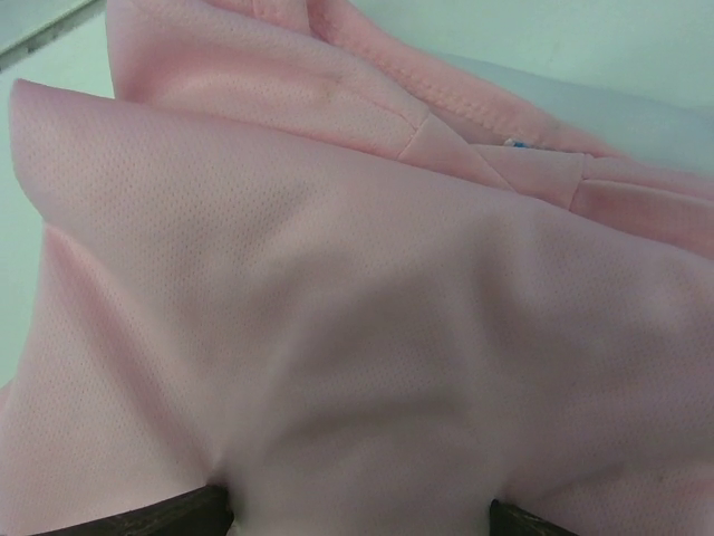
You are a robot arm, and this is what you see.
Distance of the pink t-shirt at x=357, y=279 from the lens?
10.2 cm.
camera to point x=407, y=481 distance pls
10.7 cm.
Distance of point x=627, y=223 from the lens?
12.2 cm.
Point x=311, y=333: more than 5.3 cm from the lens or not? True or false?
True.
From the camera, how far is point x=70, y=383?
10.8 cm.
